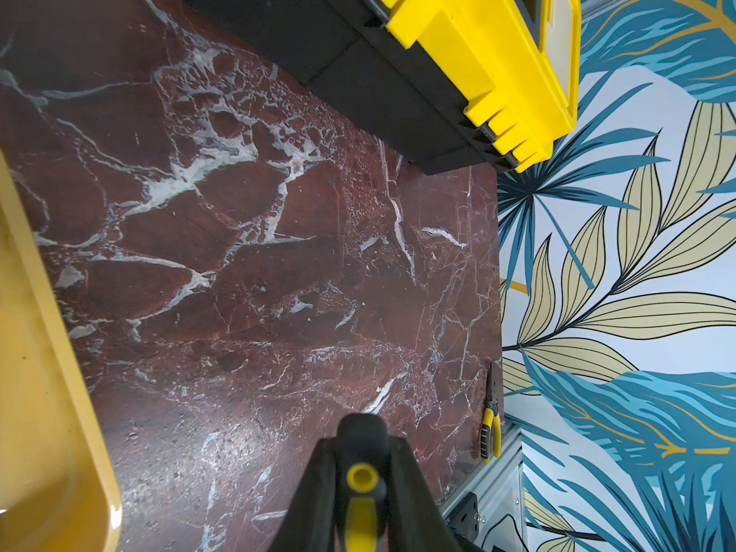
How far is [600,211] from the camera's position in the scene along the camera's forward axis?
54.4cm

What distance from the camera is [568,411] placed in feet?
2.017

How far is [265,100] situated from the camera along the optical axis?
0.274 metres

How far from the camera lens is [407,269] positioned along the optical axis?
41.4 cm

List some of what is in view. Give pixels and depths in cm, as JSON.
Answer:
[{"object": "yellow lid", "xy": [449, 68], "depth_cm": 23.1}]

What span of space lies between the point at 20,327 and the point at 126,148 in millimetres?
117

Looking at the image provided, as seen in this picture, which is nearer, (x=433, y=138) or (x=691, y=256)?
(x=433, y=138)

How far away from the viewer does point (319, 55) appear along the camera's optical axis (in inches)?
10.08

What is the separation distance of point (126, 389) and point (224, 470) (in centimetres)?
9.9

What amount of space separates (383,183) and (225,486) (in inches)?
12.90

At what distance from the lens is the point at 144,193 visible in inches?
8.29

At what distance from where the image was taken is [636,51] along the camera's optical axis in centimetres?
49.4

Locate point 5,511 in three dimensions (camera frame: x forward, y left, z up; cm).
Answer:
(16.3, 19.6, -11.9)

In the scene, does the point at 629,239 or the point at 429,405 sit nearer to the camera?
the point at 429,405

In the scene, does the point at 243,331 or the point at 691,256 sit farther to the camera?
the point at 691,256

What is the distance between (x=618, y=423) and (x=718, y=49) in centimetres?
55.1

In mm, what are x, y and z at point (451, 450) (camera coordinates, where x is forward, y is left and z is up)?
(491, -131, -256)

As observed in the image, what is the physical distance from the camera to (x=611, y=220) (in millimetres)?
535
